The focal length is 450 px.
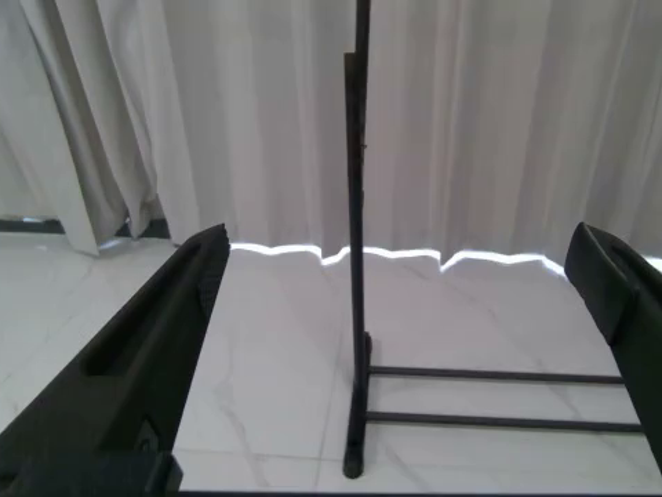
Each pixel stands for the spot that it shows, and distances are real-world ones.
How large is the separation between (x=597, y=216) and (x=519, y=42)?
611 mm

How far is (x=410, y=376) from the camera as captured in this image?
108.7cm

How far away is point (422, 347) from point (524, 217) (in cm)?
62.8

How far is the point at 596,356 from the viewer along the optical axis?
111.7 cm

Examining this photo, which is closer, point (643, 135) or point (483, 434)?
point (483, 434)

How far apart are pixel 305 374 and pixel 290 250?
2.017ft

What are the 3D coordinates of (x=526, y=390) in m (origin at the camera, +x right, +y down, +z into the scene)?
(0.466, 0.338, 1.027)

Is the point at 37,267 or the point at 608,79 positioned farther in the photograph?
the point at 37,267

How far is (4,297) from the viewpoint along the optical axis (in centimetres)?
145.9

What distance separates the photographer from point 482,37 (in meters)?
1.237

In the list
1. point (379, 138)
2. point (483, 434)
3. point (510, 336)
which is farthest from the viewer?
point (379, 138)

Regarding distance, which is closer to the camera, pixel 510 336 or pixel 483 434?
pixel 483 434

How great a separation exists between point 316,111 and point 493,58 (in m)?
0.542

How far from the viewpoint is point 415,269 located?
1.520 meters

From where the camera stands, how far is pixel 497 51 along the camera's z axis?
125.0 centimetres

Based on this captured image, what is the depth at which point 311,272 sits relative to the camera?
152.9cm

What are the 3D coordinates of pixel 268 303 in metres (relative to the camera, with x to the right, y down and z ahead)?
(-0.188, 0.169, 1.387)

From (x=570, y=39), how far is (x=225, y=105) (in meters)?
1.041

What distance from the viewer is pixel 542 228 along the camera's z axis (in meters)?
1.496

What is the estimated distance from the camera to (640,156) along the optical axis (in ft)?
4.185

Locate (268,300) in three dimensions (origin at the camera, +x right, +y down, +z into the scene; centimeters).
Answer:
(-19.0, 16.2, 140.2)

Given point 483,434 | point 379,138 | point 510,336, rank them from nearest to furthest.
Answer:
1. point 483,434
2. point 510,336
3. point 379,138

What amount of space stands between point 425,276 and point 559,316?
16.89 inches
